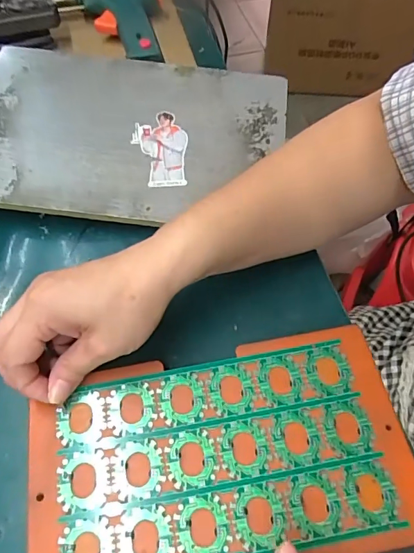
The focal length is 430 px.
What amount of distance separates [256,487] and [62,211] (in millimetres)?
264

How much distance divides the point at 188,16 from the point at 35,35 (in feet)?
0.605

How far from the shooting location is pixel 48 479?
0.259 meters

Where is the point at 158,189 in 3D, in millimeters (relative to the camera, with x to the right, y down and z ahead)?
(-43, -75, 380)

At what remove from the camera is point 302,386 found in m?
0.287

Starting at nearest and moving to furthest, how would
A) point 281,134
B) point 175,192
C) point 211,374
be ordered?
point 211,374, point 175,192, point 281,134

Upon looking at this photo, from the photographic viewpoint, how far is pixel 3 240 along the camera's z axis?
37.0cm

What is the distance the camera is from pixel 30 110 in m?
0.418

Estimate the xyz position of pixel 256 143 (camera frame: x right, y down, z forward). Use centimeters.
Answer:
(4.7, -12.4, 41.1)

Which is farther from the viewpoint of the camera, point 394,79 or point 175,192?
point 175,192

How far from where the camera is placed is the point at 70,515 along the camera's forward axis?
246mm

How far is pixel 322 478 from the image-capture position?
0.838 ft

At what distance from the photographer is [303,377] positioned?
0.290 meters

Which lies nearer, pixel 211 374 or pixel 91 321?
pixel 91 321

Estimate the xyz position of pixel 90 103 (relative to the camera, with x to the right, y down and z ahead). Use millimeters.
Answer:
(-114, -167, 427)

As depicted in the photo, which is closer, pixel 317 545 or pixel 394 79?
pixel 317 545

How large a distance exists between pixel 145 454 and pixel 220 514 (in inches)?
2.27

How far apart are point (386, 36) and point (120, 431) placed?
1.583m

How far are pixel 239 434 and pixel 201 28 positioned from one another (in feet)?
1.655

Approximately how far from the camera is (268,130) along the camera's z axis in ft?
1.378

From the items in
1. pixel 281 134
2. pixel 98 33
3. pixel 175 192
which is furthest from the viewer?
pixel 98 33

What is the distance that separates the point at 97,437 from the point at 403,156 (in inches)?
11.28

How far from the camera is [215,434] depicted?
10.64 inches
